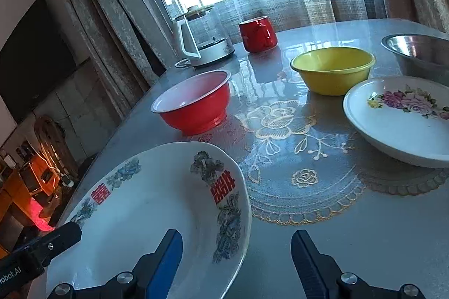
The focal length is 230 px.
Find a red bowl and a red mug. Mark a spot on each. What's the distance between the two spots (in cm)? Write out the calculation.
Red bowl: pixel (193, 103), depth ≈ 24.2 cm
Red mug: pixel (258, 30), depth ≈ 47.2 cm
Gap across the image ≈ 28.9 cm
Depth gap = 47.2 - 24.2 = 23.0 cm
Straight-line distance = √(gap across the image² + depth gap²) = √(28.9² + 23.0²) = 36.9 cm
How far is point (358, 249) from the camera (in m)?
0.119
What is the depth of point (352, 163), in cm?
17.0
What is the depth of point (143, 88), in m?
1.071
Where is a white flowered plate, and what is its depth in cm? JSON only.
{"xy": [414, 122], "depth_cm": 17.1}
